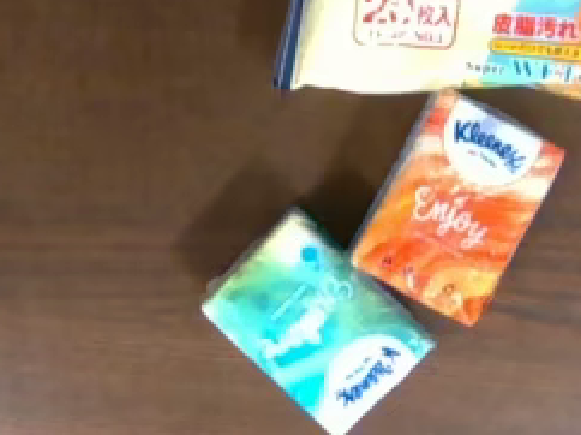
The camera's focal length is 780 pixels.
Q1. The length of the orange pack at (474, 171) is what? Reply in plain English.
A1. I'd say 7.7 centimetres.

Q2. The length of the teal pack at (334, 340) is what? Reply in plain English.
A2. I'd say 7.5 centimetres.

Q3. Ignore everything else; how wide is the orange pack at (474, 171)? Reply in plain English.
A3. Something like 5.3 centimetres.

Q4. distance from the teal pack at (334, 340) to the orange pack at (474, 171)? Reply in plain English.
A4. I'd say 8.1 centimetres.

